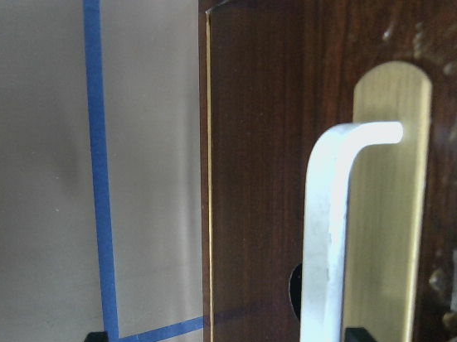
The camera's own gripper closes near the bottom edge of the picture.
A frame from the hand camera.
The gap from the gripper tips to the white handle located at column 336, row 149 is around 3.5 inches.
